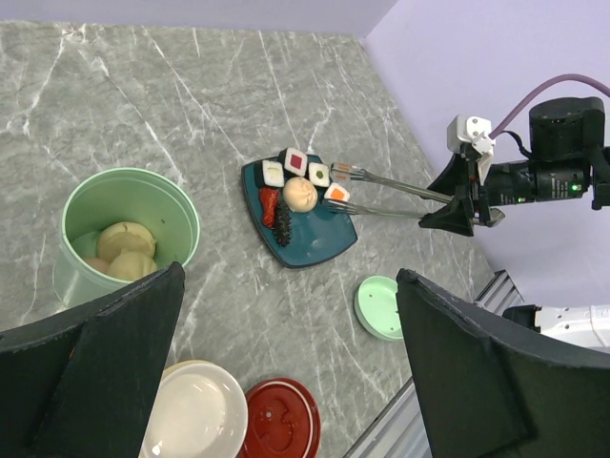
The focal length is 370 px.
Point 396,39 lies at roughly 941 mm from the camera.
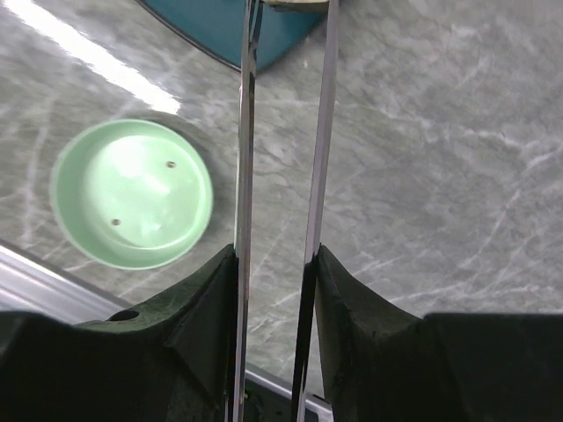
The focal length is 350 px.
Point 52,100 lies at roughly 259 mm from the camera.
